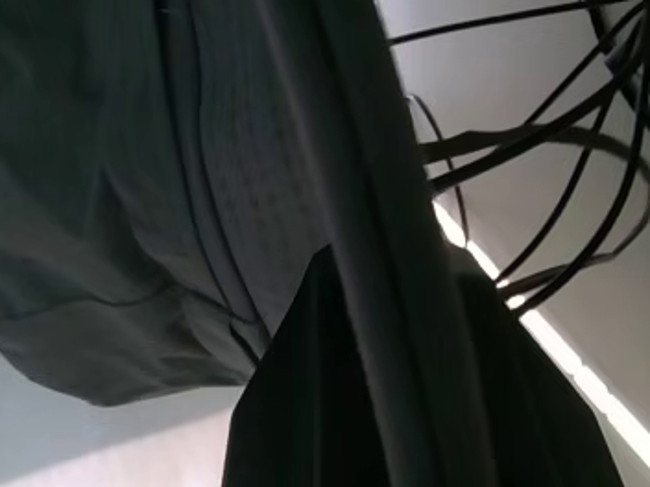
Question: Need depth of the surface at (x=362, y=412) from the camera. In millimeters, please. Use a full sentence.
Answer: From the viewpoint of this photo, the surface at (x=362, y=412) is 69 mm away.

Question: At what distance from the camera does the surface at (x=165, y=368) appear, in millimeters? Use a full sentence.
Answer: The camera is separated from the surface at (x=165, y=368) by 189 mm.

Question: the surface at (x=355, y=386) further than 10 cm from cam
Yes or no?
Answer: no

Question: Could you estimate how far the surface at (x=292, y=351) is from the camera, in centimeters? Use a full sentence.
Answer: The z-distance from the camera to the surface at (x=292, y=351) is 7.4 cm.

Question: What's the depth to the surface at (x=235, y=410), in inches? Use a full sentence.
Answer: Looking through the camera, the surface at (x=235, y=410) is about 2.8 in away.

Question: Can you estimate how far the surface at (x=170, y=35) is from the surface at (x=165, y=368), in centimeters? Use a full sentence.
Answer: The direct distance between the surface at (x=165, y=368) and the surface at (x=170, y=35) works out to 9.4 cm.

